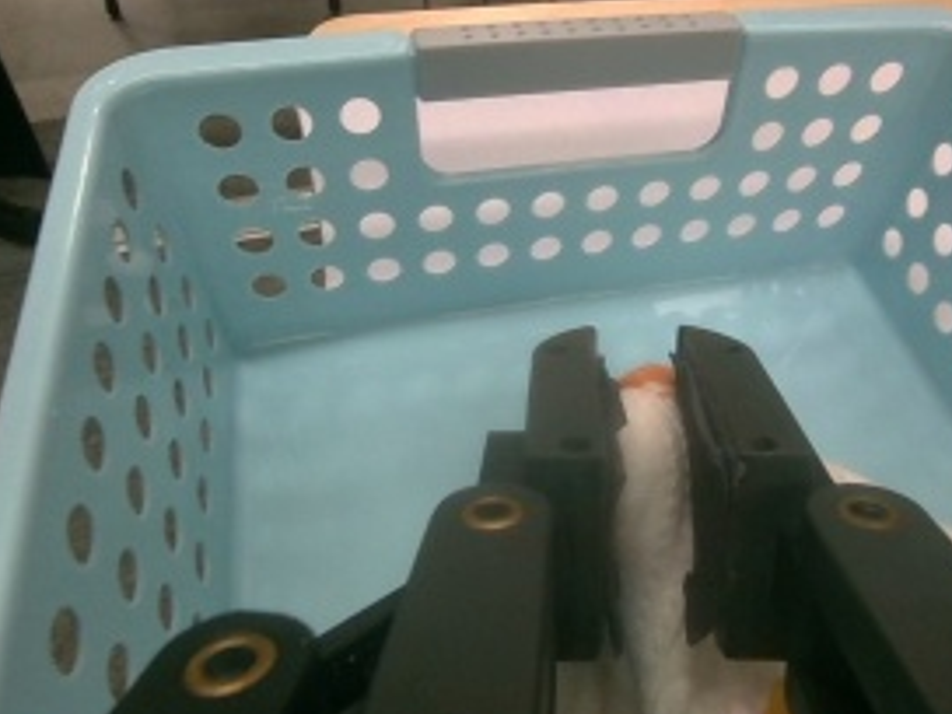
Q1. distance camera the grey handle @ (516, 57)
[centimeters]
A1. ~17.1 centimeters

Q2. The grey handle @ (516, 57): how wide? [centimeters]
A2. ~1.5 centimeters

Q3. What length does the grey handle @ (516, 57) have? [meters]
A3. ~0.077 meters

